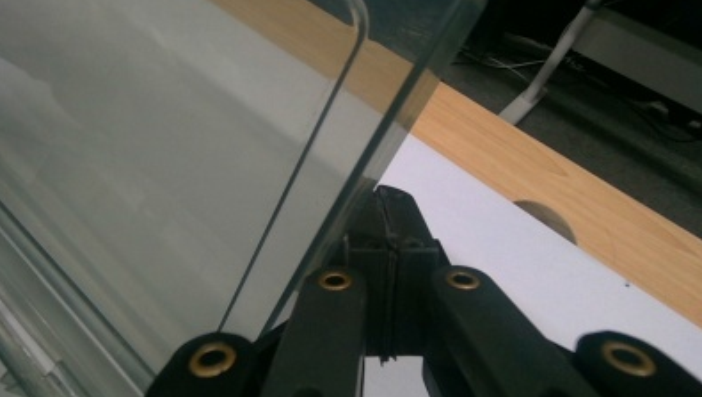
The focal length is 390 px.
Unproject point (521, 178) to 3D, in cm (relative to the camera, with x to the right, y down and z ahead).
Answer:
(12.0, -1.4, 27.4)

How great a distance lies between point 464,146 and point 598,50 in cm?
128.2

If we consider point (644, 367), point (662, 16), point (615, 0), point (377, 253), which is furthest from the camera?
point (662, 16)

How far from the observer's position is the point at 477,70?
155.5 cm

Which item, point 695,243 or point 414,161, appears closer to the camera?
point 414,161

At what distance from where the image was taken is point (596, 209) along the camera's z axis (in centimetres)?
26.9

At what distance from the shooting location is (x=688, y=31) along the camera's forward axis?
1291mm

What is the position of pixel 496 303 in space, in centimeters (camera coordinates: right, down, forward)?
(2.4, 1.7, 6.4)

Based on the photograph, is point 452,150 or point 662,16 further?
point 662,16

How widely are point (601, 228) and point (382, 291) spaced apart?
0.789ft

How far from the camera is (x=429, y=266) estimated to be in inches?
3.11

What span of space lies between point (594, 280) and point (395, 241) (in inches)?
6.96

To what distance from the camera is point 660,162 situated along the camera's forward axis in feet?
4.622

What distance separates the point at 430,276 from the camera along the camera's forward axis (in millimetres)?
73

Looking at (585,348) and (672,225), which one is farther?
(672,225)

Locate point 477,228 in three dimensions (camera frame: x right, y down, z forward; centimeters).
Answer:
(6.9, 1.6, 21.4)

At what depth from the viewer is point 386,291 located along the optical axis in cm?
8.0

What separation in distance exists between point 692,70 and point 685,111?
1.585 ft

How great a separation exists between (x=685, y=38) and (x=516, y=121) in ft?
1.709

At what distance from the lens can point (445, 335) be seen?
0.209ft

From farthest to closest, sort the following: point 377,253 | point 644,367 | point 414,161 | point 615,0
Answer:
point 615,0
point 414,161
point 377,253
point 644,367

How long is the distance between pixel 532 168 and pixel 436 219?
0.379 feet

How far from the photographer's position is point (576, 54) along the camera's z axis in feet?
5.029
